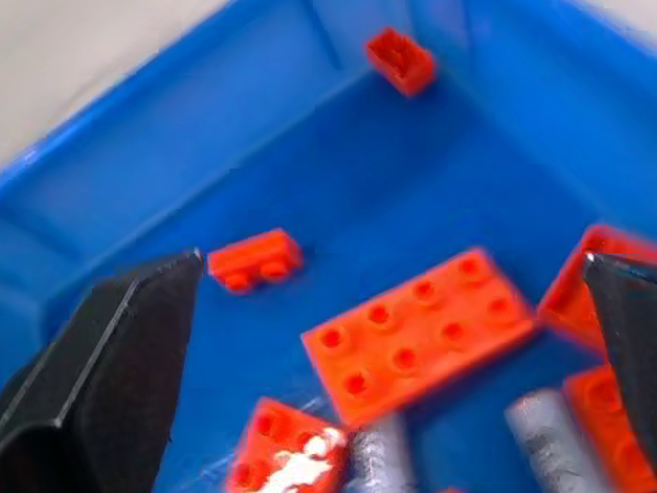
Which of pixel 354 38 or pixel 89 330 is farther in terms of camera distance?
pixel 354 38

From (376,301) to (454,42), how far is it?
0.103 meters

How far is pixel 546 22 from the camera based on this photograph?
14.8 centimetres

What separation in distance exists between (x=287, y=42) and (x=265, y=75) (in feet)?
0.053

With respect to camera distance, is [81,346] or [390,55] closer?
[81,346]

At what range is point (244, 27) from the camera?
0.685 ft

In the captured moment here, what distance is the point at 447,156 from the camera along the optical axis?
20.0cm

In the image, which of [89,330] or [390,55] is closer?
[89,330]

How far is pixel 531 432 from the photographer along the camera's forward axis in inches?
5.71

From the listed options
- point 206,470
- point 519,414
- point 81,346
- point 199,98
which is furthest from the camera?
point 199,98

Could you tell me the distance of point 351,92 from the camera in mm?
234

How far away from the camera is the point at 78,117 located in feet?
0.665

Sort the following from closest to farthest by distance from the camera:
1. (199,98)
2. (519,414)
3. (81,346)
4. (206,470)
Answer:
(81,346)
(519,414)
(206,470)
(199,98)

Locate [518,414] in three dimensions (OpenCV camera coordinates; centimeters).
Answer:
(5.0, 4.5, 14.8)

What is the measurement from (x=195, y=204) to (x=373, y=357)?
11.4 cm

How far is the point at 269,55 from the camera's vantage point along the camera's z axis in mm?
219

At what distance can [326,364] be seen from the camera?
167 millimetres

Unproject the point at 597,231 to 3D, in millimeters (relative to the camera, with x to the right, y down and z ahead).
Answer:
(75, -4, 154)

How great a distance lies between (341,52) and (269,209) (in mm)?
73

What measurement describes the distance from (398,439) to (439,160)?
0.098 metres

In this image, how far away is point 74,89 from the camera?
0.338 metres

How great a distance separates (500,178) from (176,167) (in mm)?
130

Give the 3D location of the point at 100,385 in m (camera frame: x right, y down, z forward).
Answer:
(-0.026, 0.016, 0.061)
